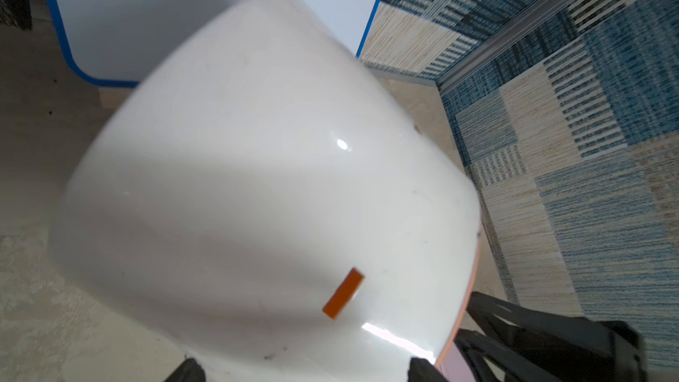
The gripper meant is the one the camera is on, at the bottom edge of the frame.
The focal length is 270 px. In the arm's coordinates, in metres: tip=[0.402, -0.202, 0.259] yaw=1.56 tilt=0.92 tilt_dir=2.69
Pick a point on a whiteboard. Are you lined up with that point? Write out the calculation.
Whiteboard: pixel (120, 27)
Where the gripper would land if it went straight down: (287, 364)
Offset right in the picture ~ -0.110 m
Offset up in the picture ~ 0.226 m
Picture right, in the arm's axes = (cos(yaw), sin(yaw)) = (cos(1.56), sin(1.56)) = (0.011, 1.000)
Picture up, in the arm's axes = (-sin(yaw), cos(yaw)) = (-1.000, 0.011)
Move = offset right * picture right + offset up * picture up = -0.110 * (0.011, 1.000) + 0.226 * (-1.000, 0.011) = (-0.227, -0.108) m
Target = tip + move = (0.402, -0.202) + (-0.227, -0.108) = (0.175, -0.310) m
Length of the move = sqrt((-0.227)**2 + (-0.108)**2) = 0.251 m
Lined up (within 0.02 m)? 0.251 >= 0.02, so no
